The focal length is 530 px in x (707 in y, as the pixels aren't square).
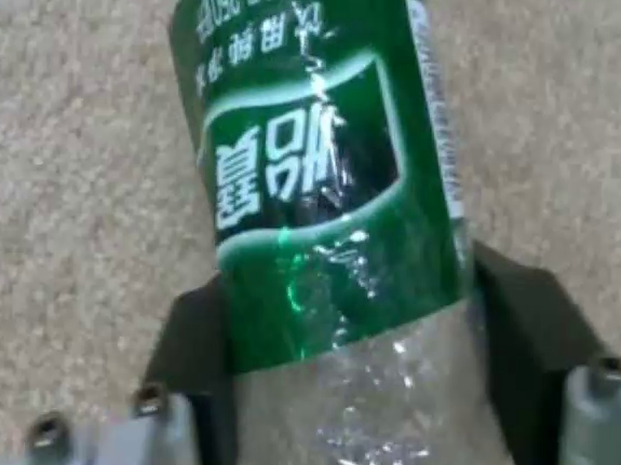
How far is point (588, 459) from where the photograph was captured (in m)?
0.077

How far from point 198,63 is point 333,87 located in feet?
0.109

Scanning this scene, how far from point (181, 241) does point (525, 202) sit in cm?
9.8

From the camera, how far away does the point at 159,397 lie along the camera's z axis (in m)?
0.079

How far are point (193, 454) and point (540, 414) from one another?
0.177 feet

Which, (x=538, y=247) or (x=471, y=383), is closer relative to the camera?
(x=471, y=383)

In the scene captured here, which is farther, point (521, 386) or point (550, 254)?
point (550, 254)

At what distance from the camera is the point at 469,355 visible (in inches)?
3.84

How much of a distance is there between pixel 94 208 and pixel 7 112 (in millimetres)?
33

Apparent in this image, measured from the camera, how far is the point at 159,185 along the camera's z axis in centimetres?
14.9

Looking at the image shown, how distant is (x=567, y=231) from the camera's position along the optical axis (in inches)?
6.03

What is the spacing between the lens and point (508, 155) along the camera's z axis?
0.508 feet

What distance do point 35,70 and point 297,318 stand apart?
0.107 metres

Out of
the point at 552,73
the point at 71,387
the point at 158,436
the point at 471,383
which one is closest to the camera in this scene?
the point at 158,436

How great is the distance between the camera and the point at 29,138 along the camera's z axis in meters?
0.147

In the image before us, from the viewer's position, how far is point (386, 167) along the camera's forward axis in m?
0.092

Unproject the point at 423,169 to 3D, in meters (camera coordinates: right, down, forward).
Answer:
(0.020, -0.008, 0.095)

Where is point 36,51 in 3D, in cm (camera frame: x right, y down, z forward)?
(-7.9, -3.9, 15.2)

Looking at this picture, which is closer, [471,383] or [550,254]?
[471,383]

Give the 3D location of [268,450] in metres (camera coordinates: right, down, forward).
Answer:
(-0.007, 0.028, 0.093)

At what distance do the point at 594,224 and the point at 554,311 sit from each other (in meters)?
0.078

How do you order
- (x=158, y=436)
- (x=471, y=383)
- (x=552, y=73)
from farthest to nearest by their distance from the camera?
(x=552, y=73) > (x=471, y=383) > (x=158, y=436)

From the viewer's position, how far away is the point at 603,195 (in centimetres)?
15.8
